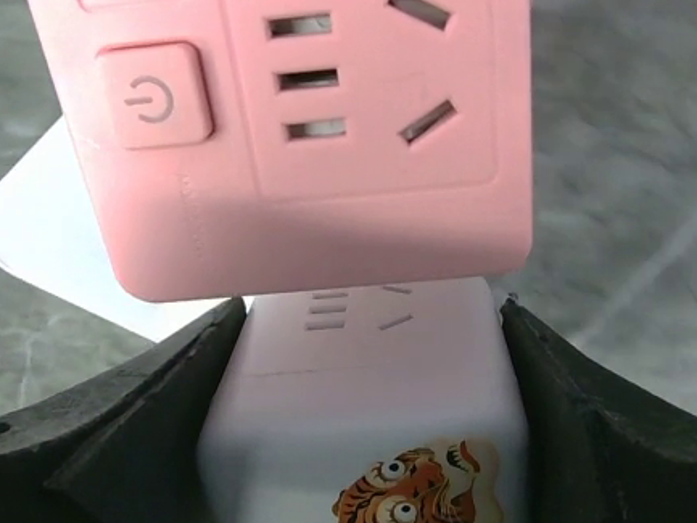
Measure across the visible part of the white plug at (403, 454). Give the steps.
True span ≈ 5.1 cm
Endpoints: (200, 459), (525, 452)
Span in the image = √((525 - 200)² + (459 - 452)²) = 325 px
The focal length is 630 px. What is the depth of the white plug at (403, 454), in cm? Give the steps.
Distance = focal length × true span / span in the image = 630 × 5.1 / 325 = 9.9 cm
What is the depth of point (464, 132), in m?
0.089
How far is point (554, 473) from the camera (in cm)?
9.7
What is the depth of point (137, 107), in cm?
8.5
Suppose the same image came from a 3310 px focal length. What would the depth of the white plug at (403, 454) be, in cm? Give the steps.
Distance = focal length × true span / span in the image = 3310 × 5.1 / 325 = 51.9 cm
